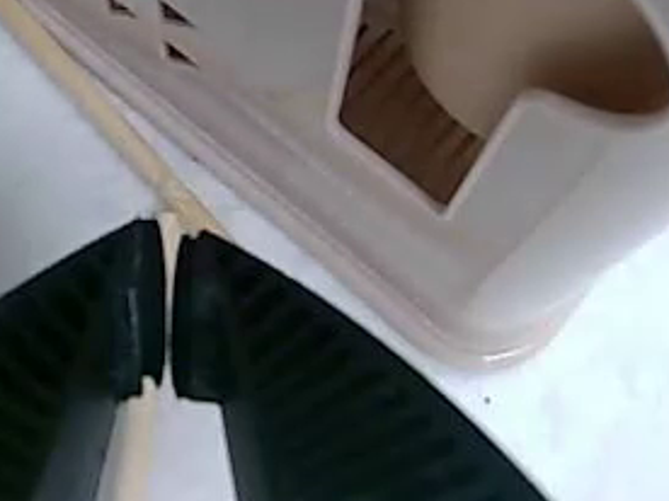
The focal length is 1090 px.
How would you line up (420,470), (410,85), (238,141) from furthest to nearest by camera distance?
1. (238,141)
2. (410,85)
3. (420,470)

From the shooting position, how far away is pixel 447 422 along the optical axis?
0.10 m

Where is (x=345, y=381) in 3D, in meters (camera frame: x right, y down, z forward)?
(0.001, 0.013, 0.108)

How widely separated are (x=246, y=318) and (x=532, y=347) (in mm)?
112

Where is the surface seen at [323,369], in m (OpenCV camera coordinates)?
(-0.001, 0.012, 0.111)

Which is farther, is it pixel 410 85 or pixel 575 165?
pixel 410 85

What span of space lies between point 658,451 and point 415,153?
0.09m

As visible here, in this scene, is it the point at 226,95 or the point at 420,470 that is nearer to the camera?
the point at 420,470

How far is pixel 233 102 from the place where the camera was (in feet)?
0.63

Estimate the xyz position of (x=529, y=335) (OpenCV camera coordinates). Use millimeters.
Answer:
(37, 16, 217)

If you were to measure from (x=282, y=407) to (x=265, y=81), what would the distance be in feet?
0.27

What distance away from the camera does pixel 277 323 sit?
0.389 ft

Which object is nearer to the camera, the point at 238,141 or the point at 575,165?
the point at 575,165

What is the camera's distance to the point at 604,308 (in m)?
0.22

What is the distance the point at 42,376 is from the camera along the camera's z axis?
0.11 m

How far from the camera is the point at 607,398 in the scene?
0.22 metres

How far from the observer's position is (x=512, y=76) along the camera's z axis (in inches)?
5.24

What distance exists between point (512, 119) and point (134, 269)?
4.9 cm

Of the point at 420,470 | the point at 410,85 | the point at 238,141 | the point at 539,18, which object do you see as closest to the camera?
the point at 420,470

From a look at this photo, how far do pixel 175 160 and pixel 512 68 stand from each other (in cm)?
10.8

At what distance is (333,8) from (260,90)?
0.138 ft

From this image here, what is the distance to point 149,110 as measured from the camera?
222mm

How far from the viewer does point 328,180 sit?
7.57 inches
